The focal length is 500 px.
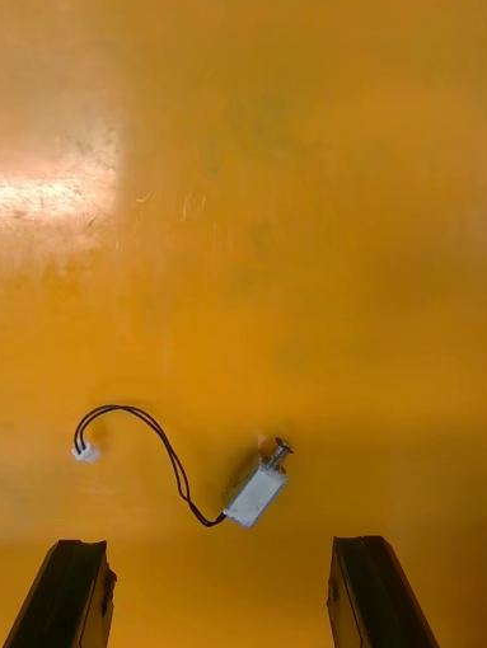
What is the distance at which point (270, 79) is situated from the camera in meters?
0.138

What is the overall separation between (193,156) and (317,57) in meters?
0.043

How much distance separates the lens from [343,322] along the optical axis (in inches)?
6.08

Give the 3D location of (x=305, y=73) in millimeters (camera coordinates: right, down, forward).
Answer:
(17, -70, 138)

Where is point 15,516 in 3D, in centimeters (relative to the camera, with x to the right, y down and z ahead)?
(-7.4, 6.3, 16.0)

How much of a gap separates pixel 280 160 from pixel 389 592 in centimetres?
11.0

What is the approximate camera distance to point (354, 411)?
0.161 metres

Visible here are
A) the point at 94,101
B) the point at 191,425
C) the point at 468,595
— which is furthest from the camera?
the point at 468,595

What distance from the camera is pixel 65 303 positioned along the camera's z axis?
0.147 meters

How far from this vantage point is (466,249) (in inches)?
5.99

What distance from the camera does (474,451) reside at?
0.167 metres

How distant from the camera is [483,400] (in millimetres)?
164

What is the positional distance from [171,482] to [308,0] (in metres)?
0.147

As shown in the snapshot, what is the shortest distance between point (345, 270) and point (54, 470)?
11.1cm

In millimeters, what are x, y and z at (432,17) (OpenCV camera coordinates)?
(52, -84, 137)

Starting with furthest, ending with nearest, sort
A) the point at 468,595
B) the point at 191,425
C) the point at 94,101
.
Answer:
the point at 468,595, the point at 191,425, the point at 94,101

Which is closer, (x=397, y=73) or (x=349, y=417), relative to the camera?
(x=397, y=73)

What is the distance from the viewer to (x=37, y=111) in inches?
5.30

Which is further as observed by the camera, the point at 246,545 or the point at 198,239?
the point at 246,545

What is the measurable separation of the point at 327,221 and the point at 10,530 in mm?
142

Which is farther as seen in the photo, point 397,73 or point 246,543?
point 246,543

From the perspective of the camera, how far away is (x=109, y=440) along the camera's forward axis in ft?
0.514

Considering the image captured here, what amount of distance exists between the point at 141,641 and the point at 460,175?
186 millimetres
